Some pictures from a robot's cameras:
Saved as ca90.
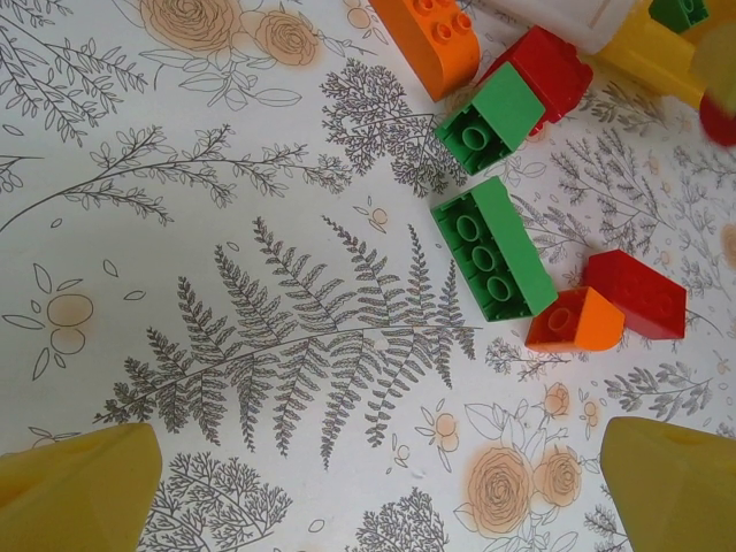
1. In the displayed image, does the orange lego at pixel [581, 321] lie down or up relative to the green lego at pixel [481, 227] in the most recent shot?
Down
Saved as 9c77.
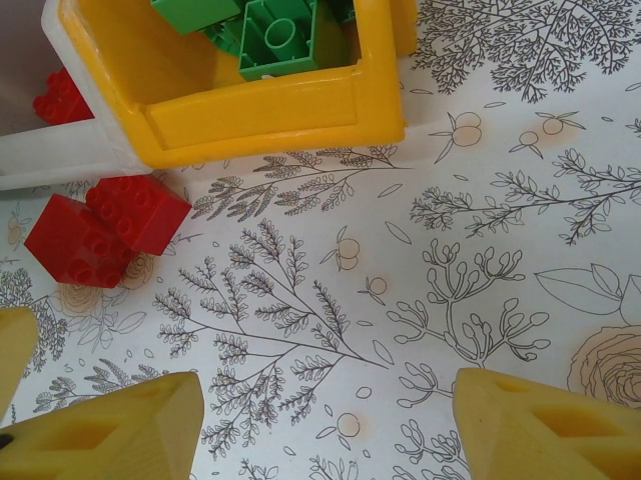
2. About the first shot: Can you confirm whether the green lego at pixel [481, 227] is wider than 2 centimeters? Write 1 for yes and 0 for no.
1
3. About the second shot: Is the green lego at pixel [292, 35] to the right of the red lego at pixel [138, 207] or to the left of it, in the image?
Right
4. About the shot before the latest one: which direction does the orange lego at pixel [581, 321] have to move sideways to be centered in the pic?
Left
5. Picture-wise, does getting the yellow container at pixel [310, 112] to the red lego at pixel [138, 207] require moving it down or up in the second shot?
Down
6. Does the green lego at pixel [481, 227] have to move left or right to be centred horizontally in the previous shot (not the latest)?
Left
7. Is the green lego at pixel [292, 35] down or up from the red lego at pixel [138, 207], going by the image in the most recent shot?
Up
